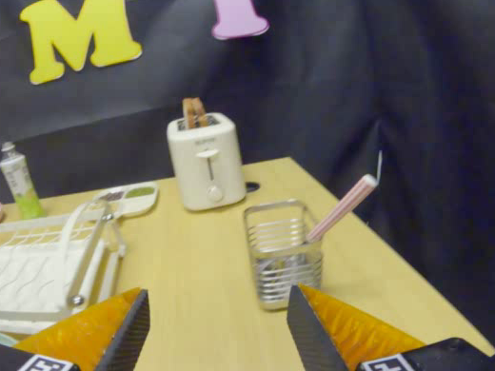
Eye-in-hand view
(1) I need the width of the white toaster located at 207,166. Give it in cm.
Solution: ~12.0cm
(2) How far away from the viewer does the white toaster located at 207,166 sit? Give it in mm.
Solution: ~524mm
